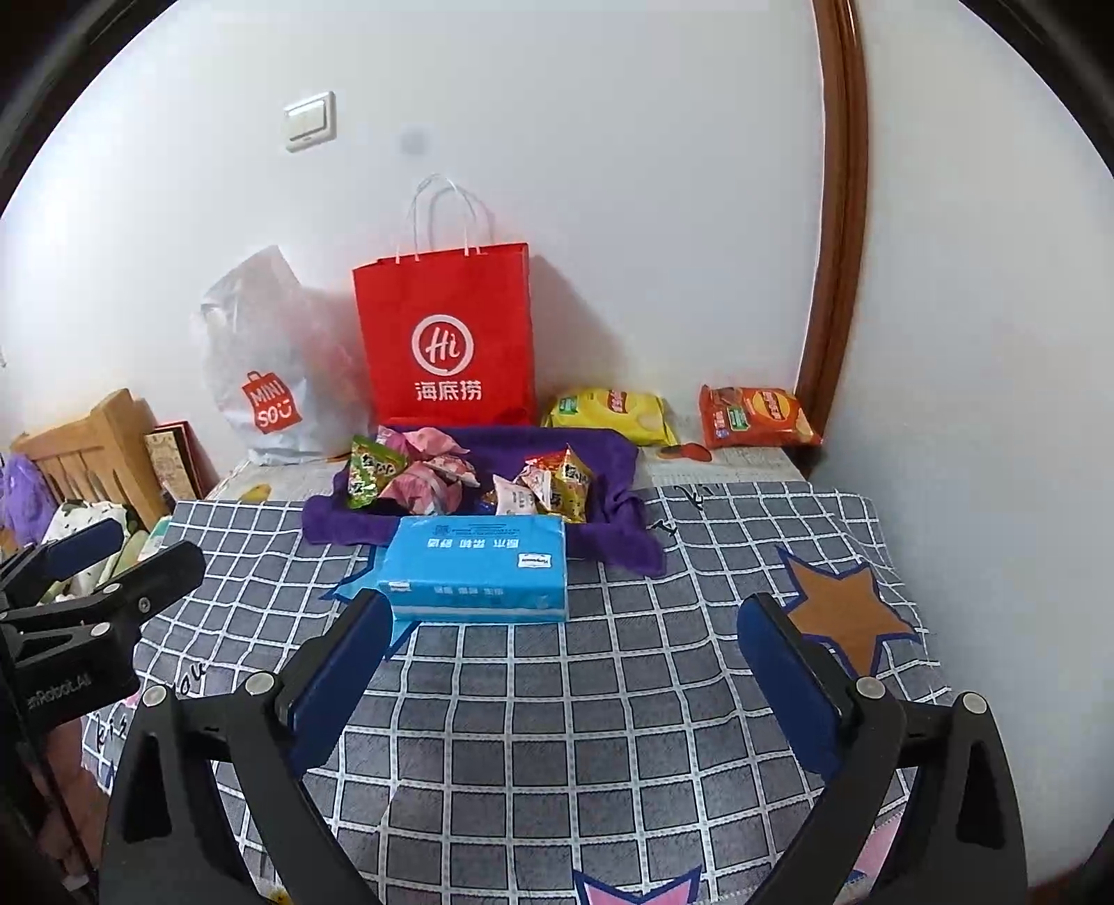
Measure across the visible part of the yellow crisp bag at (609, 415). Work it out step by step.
Actual size: about 16.5 cm
Endpoints: (551, 409), (666, 422)
Size in pixels = sqrt((666 - 551)^2 + (422 - 409)^2) = 116 px
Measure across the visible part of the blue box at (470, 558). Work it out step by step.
Actual size: about 9.3 cm
Endpoints: (470, 516), (471, 622)
Size in pixels = sqrt((471 - 470)^2 + (622 - 516)^2) = 106 px
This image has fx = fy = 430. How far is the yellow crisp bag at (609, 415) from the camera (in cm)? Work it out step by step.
Distance = focal length * actual size / size in pixels = 430 * 16.5 / 116 = 61.2 cm
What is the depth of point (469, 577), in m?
0.326
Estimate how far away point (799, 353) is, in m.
0.639
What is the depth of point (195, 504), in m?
0.441
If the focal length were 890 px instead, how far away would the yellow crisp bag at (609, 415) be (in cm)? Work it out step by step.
Distance = focal length * actual size / size in pixels = 890 * 16.5 / 116 = 126.6 cm
